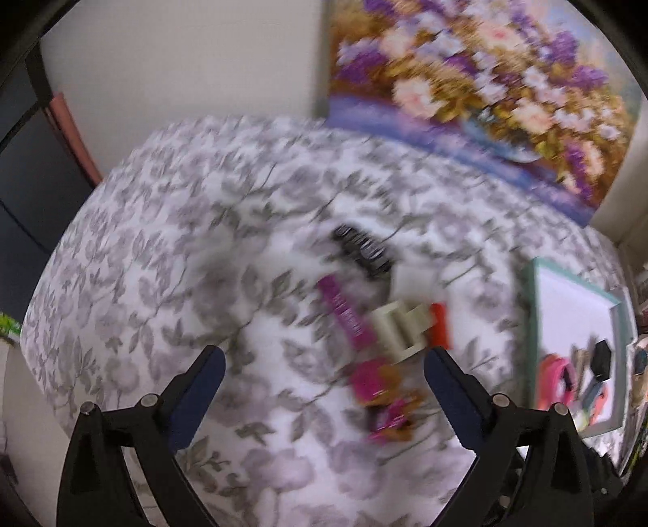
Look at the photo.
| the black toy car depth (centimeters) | 24.4 |
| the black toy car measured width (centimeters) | 2.9 |
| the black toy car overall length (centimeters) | 7.5 |
